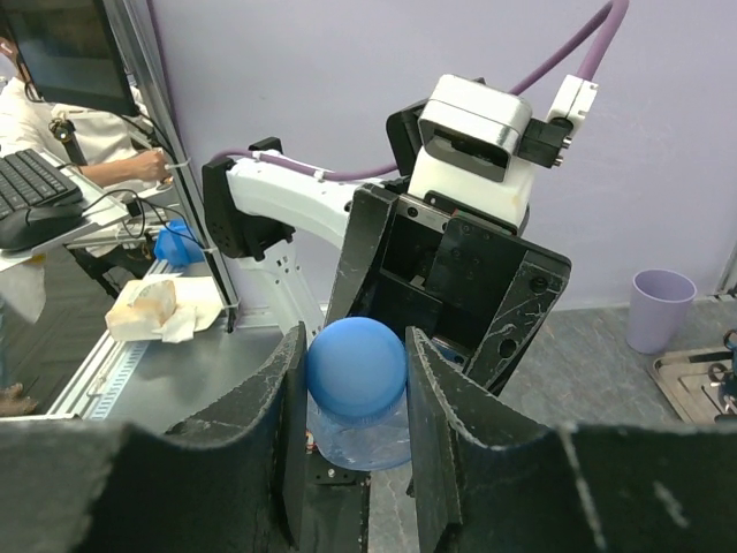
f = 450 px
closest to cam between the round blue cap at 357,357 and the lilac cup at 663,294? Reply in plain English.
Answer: In this photo, of the round blue cap at 357,357 and the lilac cup at 663,294, the one closer to the camera is the round blue cap.
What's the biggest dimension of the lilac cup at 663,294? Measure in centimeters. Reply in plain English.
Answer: Taking its longest dimension, the lilac cup at 663,294 measures about 13.9 centimeters.
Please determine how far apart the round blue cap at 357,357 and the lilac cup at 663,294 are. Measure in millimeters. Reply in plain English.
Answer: The round blue cap at 357,357 and the lilac cup at 663,294 sit about 776 millimeters from each other.
